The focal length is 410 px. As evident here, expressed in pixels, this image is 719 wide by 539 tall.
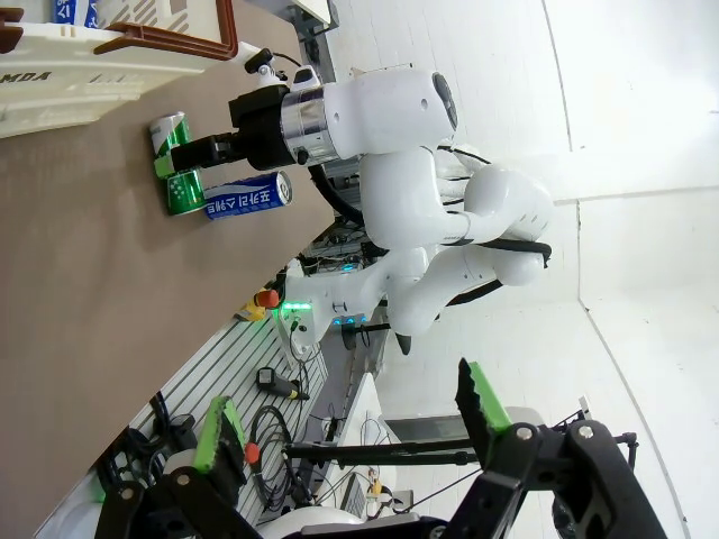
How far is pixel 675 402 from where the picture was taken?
7.476ft

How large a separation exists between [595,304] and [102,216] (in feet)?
14.79

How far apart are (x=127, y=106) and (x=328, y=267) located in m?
2.82

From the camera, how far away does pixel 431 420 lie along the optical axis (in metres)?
1.08

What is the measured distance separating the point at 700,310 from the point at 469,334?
100.29 inches

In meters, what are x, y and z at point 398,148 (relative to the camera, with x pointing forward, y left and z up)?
(0.422, -0.041, 0.137)

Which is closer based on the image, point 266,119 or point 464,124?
point 266,119

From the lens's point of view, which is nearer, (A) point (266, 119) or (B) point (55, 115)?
(B) point (55, 115)

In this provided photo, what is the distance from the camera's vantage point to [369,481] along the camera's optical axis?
1.25 meters

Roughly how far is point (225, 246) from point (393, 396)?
3.33 m

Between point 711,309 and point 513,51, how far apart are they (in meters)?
3.27

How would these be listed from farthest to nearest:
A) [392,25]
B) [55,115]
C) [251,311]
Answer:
[392,25] > [251,311] > [55,115]

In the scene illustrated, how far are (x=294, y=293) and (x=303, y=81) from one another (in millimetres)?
694

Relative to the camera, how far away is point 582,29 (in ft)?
9.91

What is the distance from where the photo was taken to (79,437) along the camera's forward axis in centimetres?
32.0

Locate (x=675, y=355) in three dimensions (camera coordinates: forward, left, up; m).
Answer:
(2.704, -2.707, -0.676)

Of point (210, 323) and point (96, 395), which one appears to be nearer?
point (96, 395)

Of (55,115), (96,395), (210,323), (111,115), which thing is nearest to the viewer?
(55,115)

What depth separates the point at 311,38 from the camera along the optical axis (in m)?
3.95

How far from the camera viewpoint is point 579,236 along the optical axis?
3870mm

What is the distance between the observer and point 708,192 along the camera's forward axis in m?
3.09

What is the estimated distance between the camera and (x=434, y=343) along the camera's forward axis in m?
4.32

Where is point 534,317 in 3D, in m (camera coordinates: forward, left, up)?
(4.106, -1.874, -0.438)
